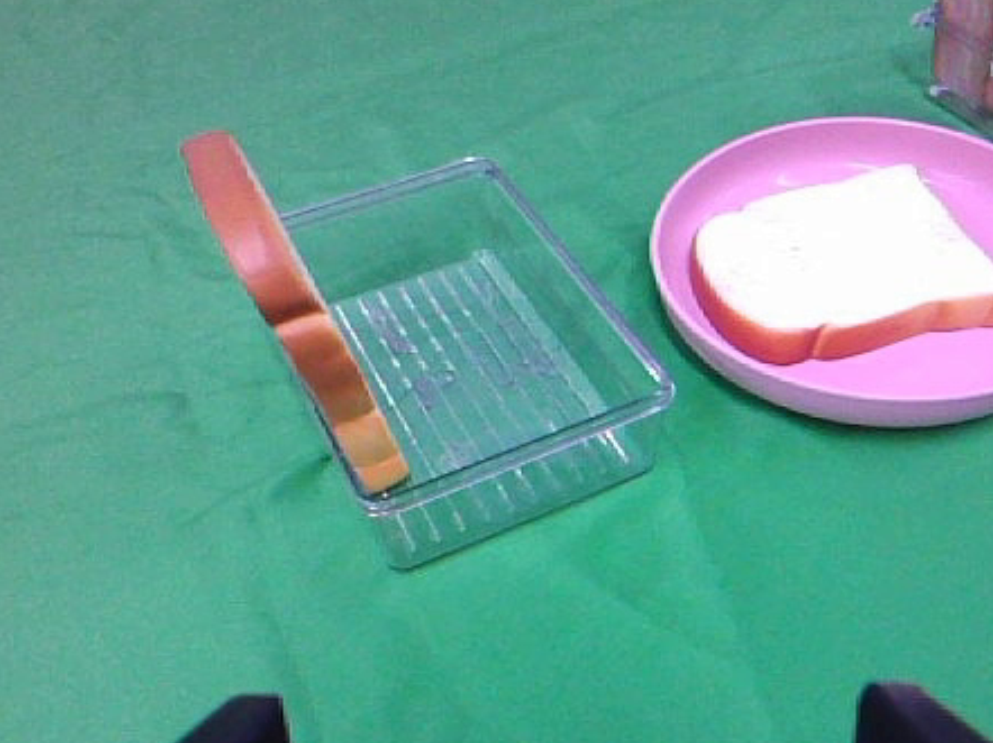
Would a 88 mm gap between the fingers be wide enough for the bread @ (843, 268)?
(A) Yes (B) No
B
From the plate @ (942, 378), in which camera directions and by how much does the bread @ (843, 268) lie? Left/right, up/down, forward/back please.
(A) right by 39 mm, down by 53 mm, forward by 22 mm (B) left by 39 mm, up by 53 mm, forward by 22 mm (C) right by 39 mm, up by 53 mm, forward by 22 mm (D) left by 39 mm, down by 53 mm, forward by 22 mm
B
